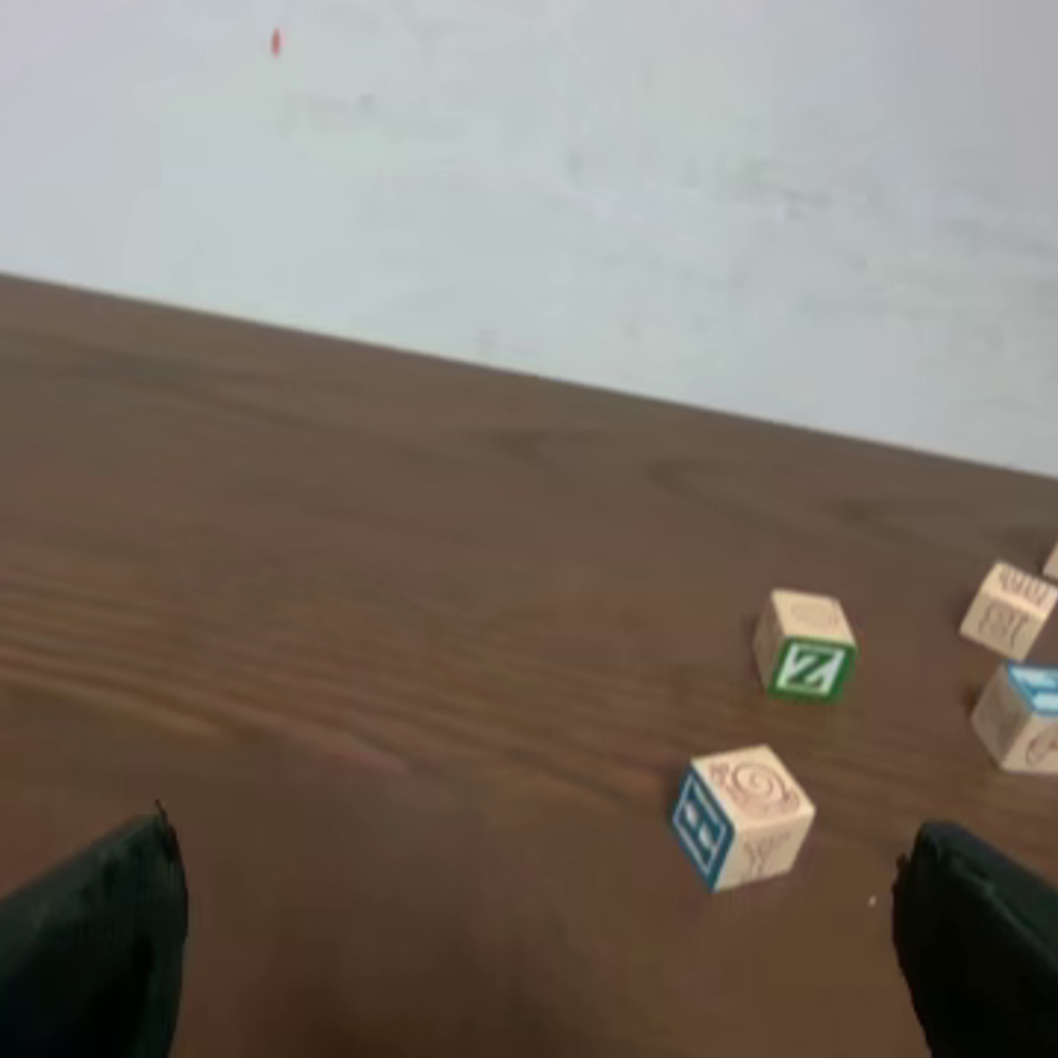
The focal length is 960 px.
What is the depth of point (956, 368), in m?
0.581
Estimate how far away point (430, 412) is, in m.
0.541
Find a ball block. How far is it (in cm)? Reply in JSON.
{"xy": [1012, 606], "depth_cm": 42.4}
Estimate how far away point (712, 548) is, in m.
0.471
